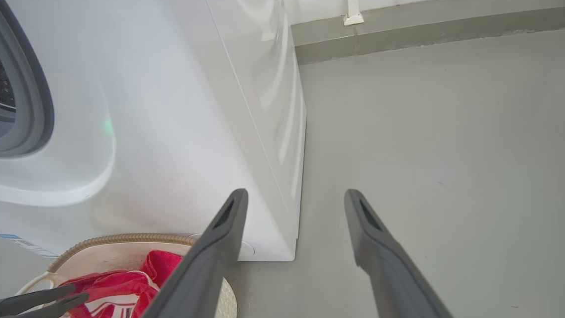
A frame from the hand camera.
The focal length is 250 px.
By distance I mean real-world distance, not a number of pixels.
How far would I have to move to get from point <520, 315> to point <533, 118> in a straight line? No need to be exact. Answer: I get 48 cm.
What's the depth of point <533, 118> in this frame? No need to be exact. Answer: Somewhere near 55 cm.
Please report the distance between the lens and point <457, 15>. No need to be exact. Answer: 87 cm.
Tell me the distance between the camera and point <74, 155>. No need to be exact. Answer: Depth: 29 cm.
